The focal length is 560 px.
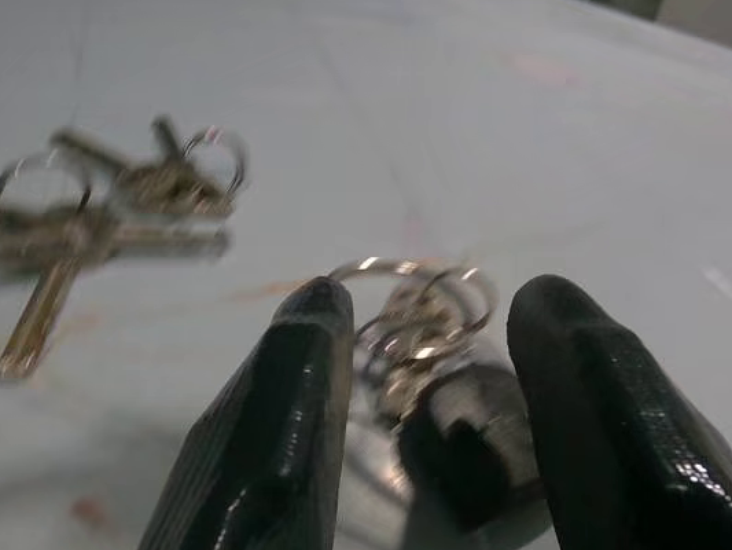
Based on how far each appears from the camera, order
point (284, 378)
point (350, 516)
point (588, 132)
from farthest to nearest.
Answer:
1. point (588, 132)
2. point (350, 516)
3. point (284, 378)

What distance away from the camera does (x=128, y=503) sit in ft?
0.31

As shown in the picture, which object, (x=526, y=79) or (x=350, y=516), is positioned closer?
(x=350, y=516)

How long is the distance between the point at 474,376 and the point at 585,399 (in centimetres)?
4.5

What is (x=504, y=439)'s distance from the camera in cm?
9.9

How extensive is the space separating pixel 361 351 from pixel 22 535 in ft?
0.23

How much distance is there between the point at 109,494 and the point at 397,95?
215mm

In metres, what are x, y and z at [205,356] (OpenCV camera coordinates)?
(-0.034, 0.017, 0.119)

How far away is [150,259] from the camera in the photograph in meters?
0.14

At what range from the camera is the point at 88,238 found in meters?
0.13

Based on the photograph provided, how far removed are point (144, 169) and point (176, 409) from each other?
80 millimetres

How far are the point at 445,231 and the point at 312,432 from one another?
0.391ft

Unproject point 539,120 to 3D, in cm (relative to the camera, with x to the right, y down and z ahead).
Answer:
(8.9, -8.0, 28.4)

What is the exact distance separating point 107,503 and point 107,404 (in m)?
0.02

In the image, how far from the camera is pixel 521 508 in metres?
0.10

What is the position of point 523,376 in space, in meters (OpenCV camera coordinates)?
(0.029, 0.018, 0.101)

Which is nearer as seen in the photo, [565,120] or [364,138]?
[364,138]

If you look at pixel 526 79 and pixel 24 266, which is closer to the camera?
pixel 24 266

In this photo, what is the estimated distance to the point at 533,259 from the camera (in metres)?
0.17

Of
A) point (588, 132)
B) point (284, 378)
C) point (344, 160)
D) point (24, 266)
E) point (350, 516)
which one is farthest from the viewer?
point (588, 132)

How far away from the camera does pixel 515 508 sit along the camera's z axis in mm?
99

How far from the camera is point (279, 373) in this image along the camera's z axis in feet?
0.23

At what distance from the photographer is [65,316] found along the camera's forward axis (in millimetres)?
120
